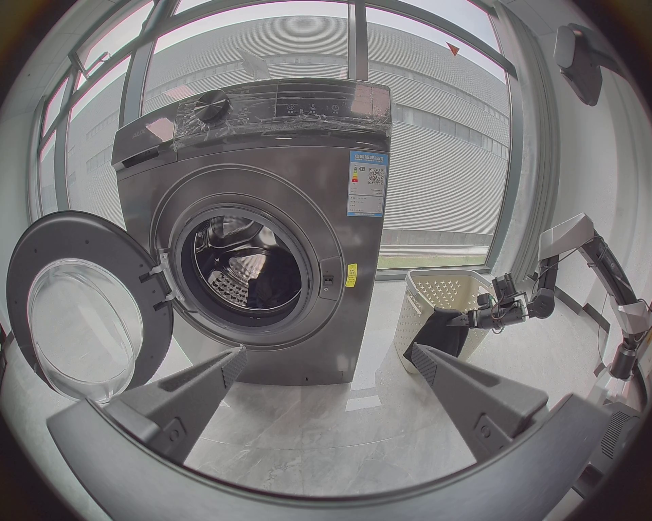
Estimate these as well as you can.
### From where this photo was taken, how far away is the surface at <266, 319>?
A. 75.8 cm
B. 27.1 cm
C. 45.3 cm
C.

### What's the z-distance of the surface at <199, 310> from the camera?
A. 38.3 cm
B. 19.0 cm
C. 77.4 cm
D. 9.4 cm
A.

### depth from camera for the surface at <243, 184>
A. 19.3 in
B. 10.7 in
B.

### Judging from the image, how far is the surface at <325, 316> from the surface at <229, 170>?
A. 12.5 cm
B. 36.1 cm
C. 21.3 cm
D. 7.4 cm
B.

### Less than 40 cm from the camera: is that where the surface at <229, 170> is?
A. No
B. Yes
B.

